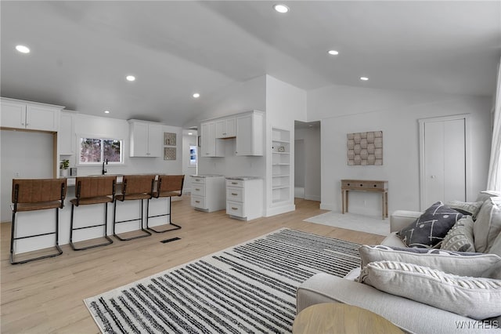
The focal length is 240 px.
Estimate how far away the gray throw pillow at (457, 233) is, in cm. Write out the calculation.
Endpoints: (464, 215), (465, 252)
Physical span ≈ 24.6 cm
Span in the image = √((465 - 464)² + (252 - 215)²) = 37 px
Depth = focal length · physical span / span in the image = 240 · 24.6 / 37 = 159.6 cm
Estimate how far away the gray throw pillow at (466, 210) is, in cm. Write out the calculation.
Endpoints: (446, 204), (476, 218)
Physical span ≈ 30.7 cm
Span in the image = √((476 - 446)² + (218 - 204)²) = 33 px
Depth = focal length · physical span / span in the image = 240 · 30.7 / 33 = 223.3 cm
